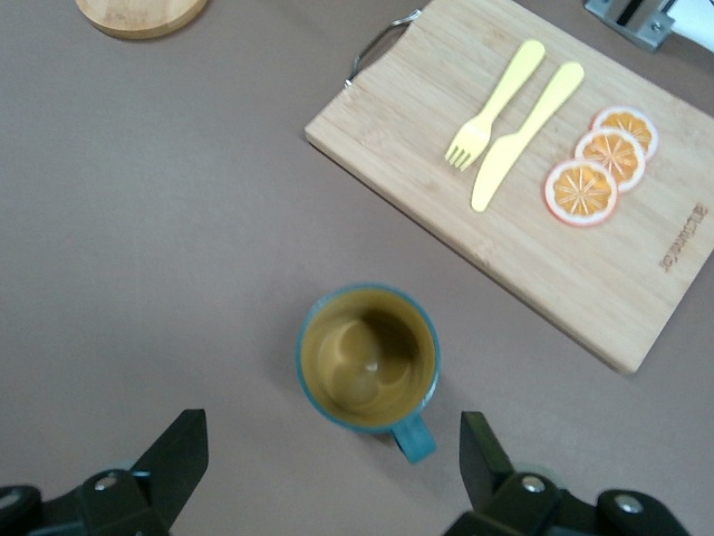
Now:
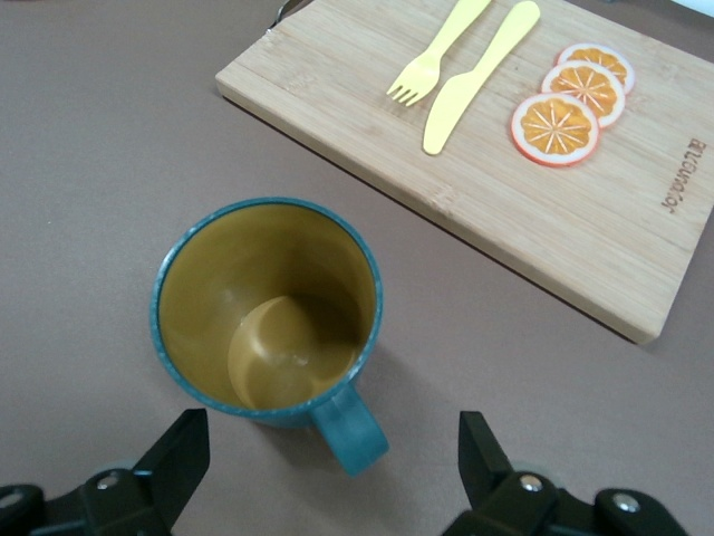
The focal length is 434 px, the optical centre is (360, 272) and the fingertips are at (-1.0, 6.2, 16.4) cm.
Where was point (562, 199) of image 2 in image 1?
[578, 255]
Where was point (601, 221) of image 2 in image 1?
[607, 276]
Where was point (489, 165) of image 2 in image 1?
[523, 222]
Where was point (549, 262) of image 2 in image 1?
[560, 308]
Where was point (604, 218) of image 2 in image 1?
[609, 273]
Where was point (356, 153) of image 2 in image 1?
[417, 207]
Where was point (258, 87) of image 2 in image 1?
[340, 141]
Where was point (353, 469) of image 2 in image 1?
[413, 460]
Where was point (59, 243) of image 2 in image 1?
[192, 268]
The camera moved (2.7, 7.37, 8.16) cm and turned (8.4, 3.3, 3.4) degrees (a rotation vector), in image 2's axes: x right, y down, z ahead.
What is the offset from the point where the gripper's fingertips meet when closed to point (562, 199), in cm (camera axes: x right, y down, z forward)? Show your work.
Match in image 1: (578, 255)
Lens distortion: small
Corrected for the turn = (578, 255) rotated by (-8.4, -3.3, -3.4) degrees = (549, 306)
Disparity in y = 306 − 199 = 107 px
Pixels from centre = 306 − 272 = 34 px
Depth = (focal length × move down − pixels from centre × move ahead) / disparity = (434 × 7.37 − 34 × 8.16) / 107 = (3198.58 − 277.44) / 107 = 2921.14 / 107 = 27.3 cm
Right of the camera = (x − centre x) × depth / focal length = (562 − 360) × 27.3 / 434 = 12.7 cm
Down from the camera = (y − centre y) × depth / focal length = (199 − 272) × 27.3 / 434 = -4.6 cm
Offset = (right, down, depth) − fingertips = (12.7, -4.6, 27.3) − (-1.0, 6.2, 16.4) = (13.7, -10.8, 10.9) cm
Between the fingers? no
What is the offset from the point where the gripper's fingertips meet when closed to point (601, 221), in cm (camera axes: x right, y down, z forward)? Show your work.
Match in image 1: (607, 276)
Lens distortion: small
Corrected for the turn = (607, 276) rotated by (-8.4, -3.3, -3.4) degrees = (579, 325)
Disparity in y = 325 − 221 = 104 px
Pixels from centre = 325 − 272 = 53 px
Depth = (focal length × move down − pixels from centre × move ahead) / disparity = (434 × 7.37 − 53 × 8.16) / 104 = (3198.58 − 432.48) / 104 = 2766.1 / 104 = 26.6 cm
Right of the camera = (x − centre x) × depth / focal length = (601 − 360) × 26.6 / 434 = 14.8 cm
Down from the camera = (y − centre y) × depth / focal length = (221 − 272) × 26.6 / 434 = -3.1 cm
Offset = (right, down, depth) − fingertips = (14.8, -3.1, 26.6) − (-1.0, 6.2, 16.4) = (15.8, -9.3, 10.2) cm
Between the fingers? no
